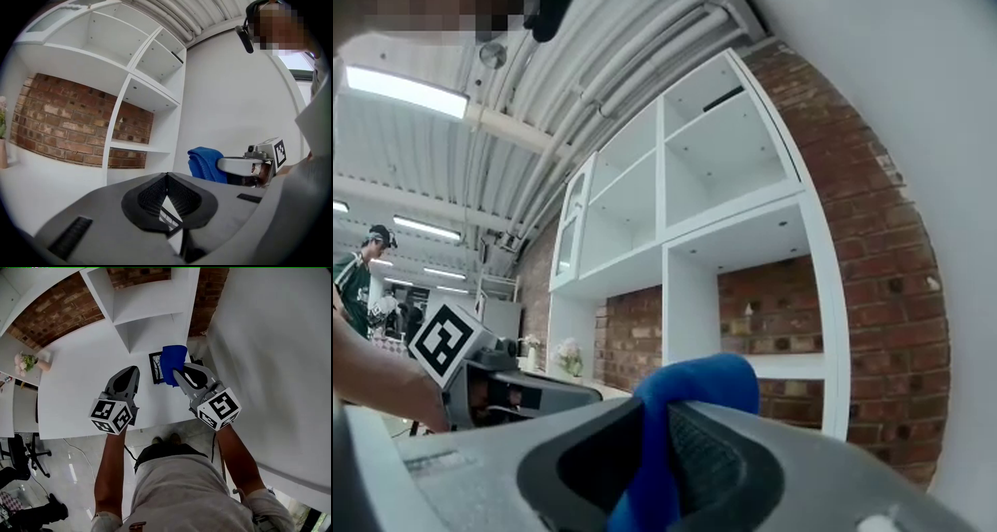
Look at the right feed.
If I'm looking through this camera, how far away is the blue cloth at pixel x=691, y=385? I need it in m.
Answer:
around 0.100 meters
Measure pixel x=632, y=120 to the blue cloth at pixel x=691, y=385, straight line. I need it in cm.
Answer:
around 96.9 centimeters
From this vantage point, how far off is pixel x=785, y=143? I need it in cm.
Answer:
around 31.0 centimeters
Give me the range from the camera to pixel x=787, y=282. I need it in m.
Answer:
around 0.531 meters
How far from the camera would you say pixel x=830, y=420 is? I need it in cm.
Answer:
around 16.7 centimeters
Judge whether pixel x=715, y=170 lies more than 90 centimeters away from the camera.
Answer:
no
